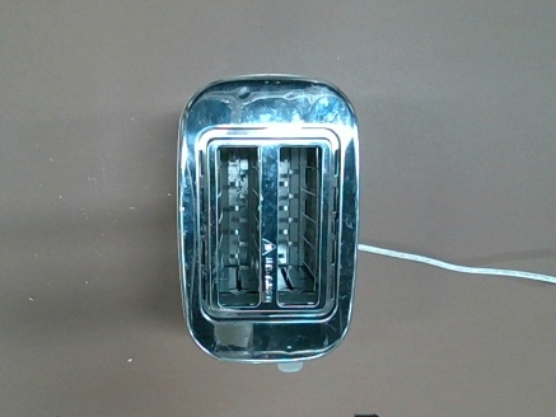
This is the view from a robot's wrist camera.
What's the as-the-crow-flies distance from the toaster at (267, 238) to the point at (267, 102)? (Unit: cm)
11.3 centimeters

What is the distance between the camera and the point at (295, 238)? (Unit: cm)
48.6 centimeters

